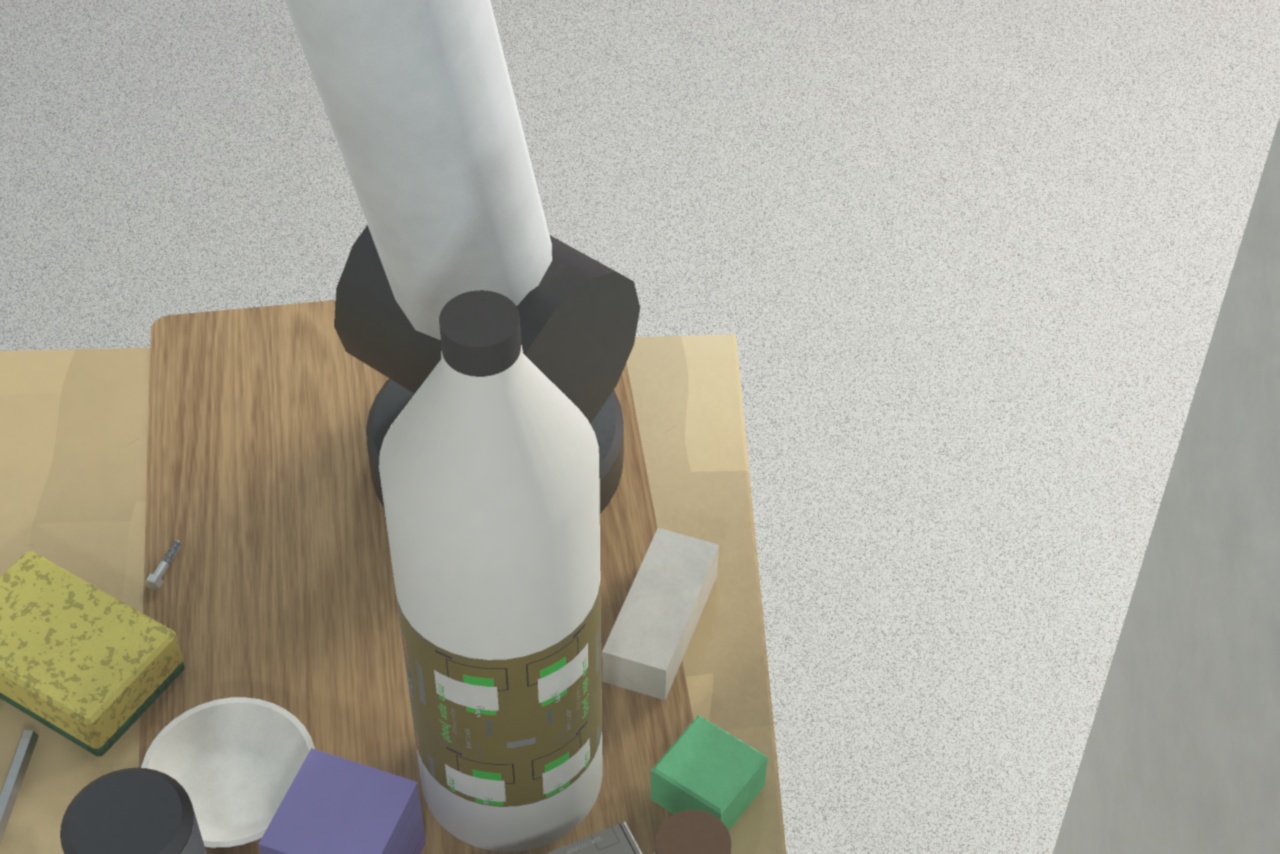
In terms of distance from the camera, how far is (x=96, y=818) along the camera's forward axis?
0.82 meters

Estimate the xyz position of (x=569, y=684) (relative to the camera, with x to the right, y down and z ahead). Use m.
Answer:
(-0.030, 0.111, 0.882)

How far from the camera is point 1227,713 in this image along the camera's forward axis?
121.3 cm

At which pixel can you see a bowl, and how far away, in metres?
[232,764], 0.989 metres

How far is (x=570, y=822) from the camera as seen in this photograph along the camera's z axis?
964 millimetres

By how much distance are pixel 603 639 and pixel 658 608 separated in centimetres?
3.8

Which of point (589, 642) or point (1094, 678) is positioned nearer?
point (589, 642)

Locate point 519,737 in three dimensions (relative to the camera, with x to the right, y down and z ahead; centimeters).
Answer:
(-5.3, 13.5, 89.2)

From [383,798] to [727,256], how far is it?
141.6cm

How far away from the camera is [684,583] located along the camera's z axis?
103.7 cm

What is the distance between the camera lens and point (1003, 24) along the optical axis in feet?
8.40

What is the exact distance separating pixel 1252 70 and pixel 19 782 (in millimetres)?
1945

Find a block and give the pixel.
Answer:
(660, 614)

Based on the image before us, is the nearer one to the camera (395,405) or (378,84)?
(378,84)

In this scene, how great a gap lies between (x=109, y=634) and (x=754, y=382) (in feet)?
3.97

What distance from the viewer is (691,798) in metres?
0.95

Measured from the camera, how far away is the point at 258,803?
974 mm

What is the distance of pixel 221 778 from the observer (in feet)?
3.23

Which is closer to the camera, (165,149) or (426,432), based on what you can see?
(426,432)
